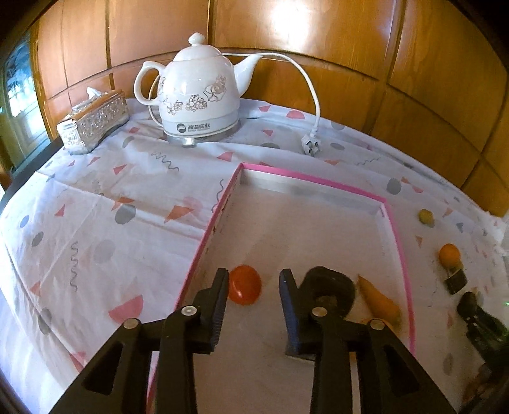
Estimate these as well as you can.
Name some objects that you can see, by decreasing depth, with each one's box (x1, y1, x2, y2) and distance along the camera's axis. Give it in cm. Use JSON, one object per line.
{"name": "white power plug", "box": [301, 133, 321, 156], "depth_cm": 29.8}
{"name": "white electric kettle", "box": [134, 32, 262, 138], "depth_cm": 23.5}
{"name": "orange fruit", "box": [228, 265, 261, 305], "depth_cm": 13.1}
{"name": "orange carrot", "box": [358, 275, 401, 327], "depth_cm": 13.0}

